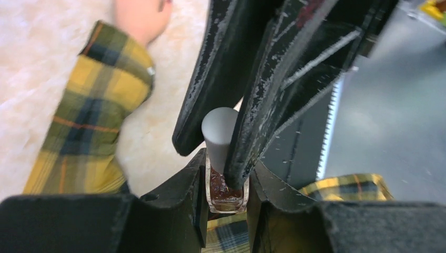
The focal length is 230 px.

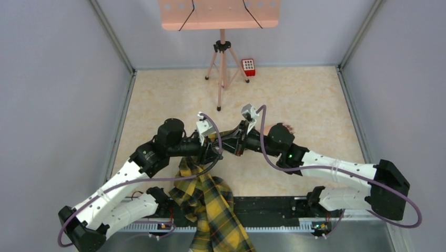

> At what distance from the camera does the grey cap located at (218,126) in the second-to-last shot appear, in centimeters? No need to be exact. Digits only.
8
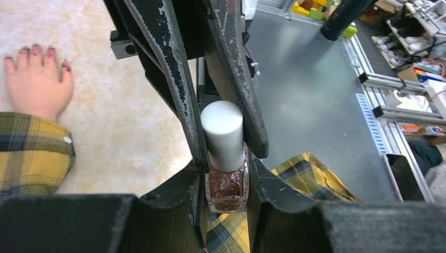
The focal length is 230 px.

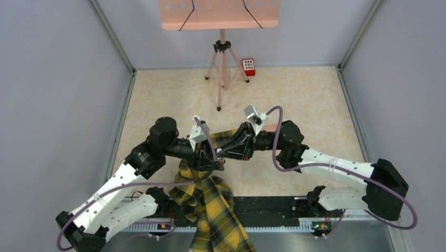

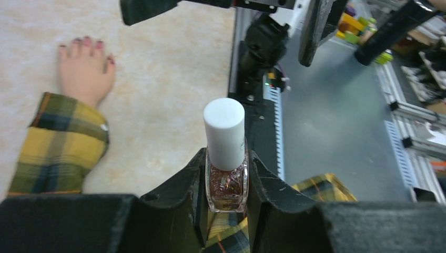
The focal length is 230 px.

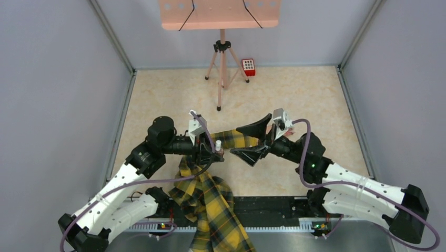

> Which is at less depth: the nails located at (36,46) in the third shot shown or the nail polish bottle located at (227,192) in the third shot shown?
nail polish bottle
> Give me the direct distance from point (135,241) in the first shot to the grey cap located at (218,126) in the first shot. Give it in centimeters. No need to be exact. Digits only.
5
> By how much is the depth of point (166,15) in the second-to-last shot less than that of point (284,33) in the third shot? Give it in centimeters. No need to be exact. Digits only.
13
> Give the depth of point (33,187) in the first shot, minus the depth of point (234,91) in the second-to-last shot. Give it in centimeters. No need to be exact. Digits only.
-27
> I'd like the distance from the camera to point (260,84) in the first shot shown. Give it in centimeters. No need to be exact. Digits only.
7
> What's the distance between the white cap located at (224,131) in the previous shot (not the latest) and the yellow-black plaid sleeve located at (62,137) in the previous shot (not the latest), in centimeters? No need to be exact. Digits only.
32
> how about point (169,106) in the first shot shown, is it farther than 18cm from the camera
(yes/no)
Yes.
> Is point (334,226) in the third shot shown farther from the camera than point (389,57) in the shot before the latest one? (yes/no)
No.
